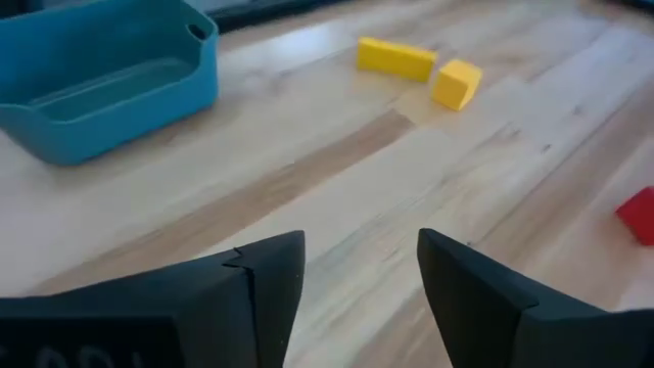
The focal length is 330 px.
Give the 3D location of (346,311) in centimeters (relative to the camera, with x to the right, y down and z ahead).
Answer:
(0.9, 6.8, 18.3)

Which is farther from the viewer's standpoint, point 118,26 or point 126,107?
point 118,26

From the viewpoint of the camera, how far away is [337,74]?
0.326 metres

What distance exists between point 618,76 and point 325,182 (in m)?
0.366

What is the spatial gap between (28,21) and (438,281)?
326 mm

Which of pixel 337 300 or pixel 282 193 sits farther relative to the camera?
pixel 282 193

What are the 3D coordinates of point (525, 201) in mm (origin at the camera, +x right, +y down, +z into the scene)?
(143, 11, 241)

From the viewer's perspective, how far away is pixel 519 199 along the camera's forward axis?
24.2 centimetres

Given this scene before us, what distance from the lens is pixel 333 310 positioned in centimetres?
18.2

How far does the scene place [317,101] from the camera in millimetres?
296

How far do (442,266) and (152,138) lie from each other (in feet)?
0.798

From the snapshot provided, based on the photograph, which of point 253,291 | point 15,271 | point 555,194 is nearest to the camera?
point 253,291

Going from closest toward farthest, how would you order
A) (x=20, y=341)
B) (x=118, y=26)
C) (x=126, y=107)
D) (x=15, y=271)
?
(x=20, y=341) → (x=15, y=271) → (x=126, y=107) → (x=118, y=26)

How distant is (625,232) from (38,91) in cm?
45.3

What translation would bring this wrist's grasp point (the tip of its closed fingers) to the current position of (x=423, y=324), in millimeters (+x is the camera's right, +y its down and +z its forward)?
(41, 56, 72)

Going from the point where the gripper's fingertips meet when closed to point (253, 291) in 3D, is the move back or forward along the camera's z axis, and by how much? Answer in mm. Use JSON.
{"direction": "back", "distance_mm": 46}

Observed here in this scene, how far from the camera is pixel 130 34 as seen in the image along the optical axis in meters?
0.283

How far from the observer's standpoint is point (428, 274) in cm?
9.6

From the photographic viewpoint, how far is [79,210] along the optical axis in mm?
210

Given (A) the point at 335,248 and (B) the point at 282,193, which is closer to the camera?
(A) the point at 335,248

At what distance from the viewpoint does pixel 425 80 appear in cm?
32.4

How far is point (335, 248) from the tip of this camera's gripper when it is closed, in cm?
9.9

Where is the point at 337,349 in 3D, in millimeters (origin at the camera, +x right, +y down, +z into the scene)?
(4, 83, 170)

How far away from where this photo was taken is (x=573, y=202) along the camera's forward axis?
24.3 centimetres

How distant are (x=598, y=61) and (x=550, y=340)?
46.2cm

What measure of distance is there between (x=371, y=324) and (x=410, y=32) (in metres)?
0.343

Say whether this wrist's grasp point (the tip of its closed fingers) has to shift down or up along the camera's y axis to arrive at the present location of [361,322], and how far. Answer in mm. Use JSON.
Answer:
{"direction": "down", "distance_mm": 54}
